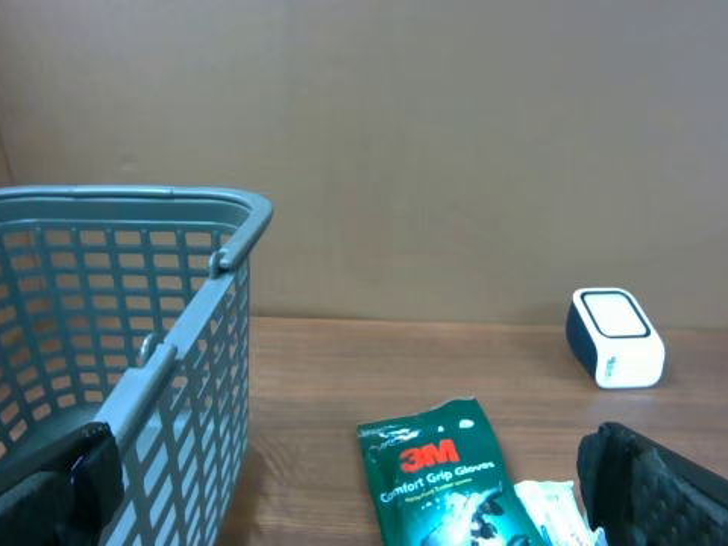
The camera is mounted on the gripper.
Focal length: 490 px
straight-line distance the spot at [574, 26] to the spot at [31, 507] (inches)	27.4
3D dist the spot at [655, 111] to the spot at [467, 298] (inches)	14.0
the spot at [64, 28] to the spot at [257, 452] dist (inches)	23.4
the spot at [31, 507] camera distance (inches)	2.7
